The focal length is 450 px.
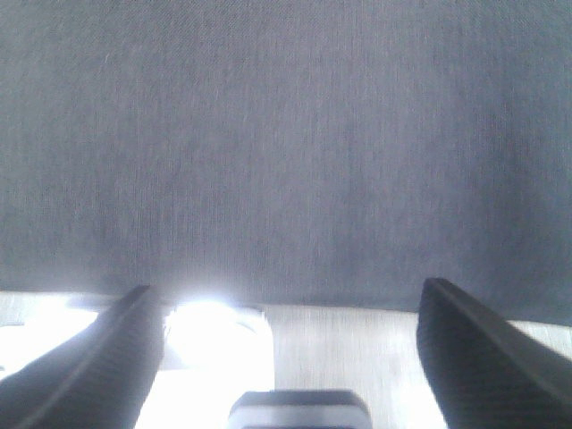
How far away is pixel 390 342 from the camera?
1.073ft

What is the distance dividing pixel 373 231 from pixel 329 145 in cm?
7.2

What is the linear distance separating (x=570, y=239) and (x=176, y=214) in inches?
11.23

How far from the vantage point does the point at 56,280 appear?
0.340m

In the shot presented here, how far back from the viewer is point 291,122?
1.100 ft

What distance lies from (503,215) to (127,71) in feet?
0.979

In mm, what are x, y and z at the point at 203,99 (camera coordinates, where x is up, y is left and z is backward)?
(75, 63, -340)

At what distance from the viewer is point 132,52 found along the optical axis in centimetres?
34.4

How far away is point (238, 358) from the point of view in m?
0.329

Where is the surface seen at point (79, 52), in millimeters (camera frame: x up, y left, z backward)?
(113, 159, -346)

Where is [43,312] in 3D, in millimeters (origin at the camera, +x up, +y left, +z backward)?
(-86, 184, -342)

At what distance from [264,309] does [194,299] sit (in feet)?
0.174

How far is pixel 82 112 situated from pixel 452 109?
0.277m

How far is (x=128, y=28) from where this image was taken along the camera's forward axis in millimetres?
344

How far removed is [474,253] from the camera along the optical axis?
32.3 centimetres

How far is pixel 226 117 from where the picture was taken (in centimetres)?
33.8

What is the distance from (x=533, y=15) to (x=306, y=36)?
164 mm

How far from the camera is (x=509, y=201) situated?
0.323m
